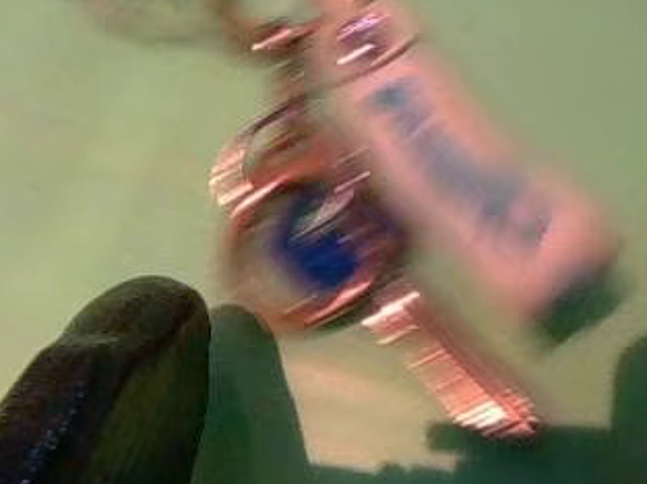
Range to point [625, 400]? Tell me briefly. 0.103 m from the camera.
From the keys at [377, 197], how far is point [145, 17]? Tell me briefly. Somewhere around 0.051 m.
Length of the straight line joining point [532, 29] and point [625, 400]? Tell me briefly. About 0.057 m, straight-line.
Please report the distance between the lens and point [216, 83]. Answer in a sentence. It's about 0.130 m away.
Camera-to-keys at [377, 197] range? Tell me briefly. 0.118 m or so.
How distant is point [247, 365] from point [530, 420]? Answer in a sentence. The distance is about 0.039 m.
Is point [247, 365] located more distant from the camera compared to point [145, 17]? no
